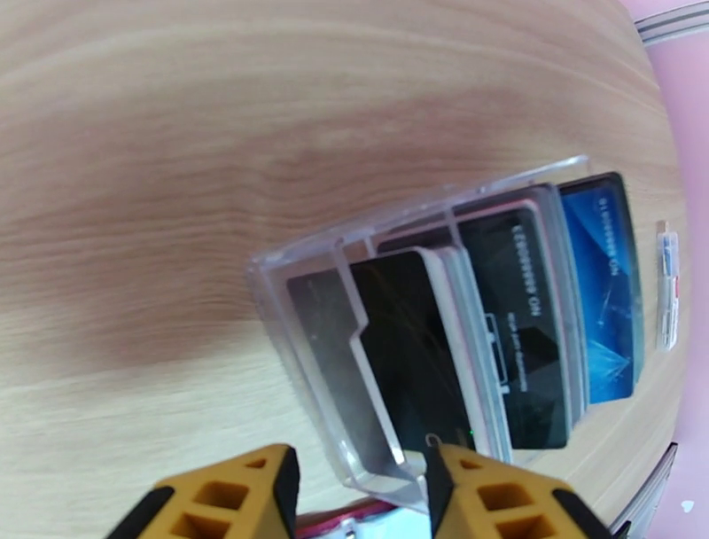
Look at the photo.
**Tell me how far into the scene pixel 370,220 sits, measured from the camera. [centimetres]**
14.7 centimeters

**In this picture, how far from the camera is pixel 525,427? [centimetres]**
11.1 centimeters

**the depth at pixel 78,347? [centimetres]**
10.2 centimeters

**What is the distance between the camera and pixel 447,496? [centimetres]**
7.0 centimeters

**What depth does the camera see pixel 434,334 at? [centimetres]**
9.8 centimeters

